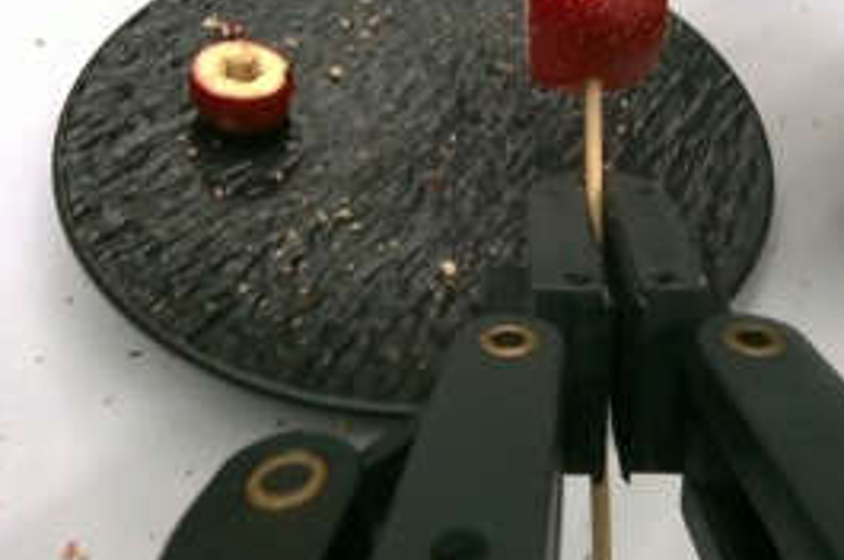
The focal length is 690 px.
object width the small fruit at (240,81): 3 cm.
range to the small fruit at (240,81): 21 cm.
